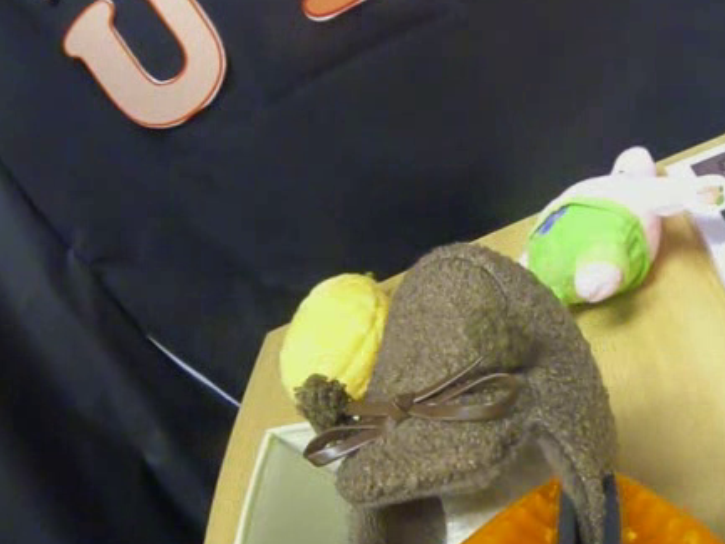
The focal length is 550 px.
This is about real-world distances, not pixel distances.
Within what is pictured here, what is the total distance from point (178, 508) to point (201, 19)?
95.8 centimetres

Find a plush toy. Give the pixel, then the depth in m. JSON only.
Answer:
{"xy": [601, 240], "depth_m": 0.419}

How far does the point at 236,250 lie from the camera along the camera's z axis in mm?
958

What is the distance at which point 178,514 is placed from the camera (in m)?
0.965

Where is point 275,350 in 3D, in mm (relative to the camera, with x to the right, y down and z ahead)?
(-146, 140, 875)

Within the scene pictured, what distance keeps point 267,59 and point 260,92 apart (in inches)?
2.25

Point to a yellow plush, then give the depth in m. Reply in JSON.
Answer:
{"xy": [337, 332], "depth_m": 0.601}

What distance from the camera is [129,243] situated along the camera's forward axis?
1.004m

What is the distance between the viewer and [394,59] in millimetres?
679

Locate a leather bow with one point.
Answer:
(476, 382)

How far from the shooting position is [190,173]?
869 millimetres

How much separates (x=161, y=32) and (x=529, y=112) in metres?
0.571

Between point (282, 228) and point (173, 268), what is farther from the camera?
point (173, 268)

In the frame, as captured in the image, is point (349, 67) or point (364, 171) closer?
point (349, 67)

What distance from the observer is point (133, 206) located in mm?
944

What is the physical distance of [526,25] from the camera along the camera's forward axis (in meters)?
0.608

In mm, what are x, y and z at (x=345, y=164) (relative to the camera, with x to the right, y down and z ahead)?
(-31, -176, 800)

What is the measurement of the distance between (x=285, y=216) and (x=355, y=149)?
0.184 meters

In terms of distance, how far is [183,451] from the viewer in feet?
3.438

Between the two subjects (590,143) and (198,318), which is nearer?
(590,143)
